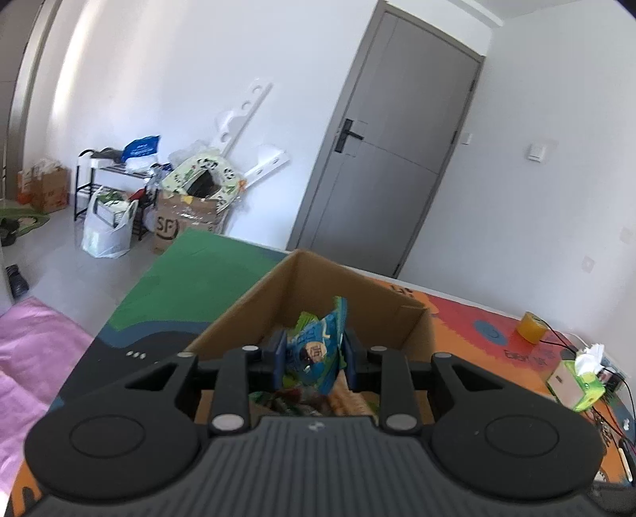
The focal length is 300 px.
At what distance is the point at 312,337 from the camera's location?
13.1cm

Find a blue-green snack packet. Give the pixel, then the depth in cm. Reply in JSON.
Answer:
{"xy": [316, 360], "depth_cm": 12.7}

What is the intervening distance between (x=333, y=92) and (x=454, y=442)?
1.93 meters

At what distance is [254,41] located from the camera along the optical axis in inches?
56.06

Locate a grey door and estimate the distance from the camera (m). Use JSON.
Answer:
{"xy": [390, 159], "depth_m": 1.848}

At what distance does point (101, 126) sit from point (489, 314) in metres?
2.43

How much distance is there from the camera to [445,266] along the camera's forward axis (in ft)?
5.44

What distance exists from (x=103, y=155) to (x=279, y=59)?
130.2cm

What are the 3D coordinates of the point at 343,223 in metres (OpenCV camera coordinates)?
(0.190, -0.289, 2.026)

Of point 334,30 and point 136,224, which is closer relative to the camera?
point 334,30

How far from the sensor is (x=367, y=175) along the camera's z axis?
6.189 ft

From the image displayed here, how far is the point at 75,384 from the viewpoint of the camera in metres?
0.17

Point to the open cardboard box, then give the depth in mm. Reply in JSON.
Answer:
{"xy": [358, 278], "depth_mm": 305}

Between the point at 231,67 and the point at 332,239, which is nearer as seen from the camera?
the point at 231,67

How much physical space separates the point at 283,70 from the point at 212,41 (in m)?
0.52

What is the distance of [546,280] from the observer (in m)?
0.92

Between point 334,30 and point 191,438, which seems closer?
point 191,438

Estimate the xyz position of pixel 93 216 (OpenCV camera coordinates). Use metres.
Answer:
(-1.293, -0.285, 1.348)

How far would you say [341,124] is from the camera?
1722 mm

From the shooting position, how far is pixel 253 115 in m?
1.65

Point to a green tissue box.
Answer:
(576, 386)
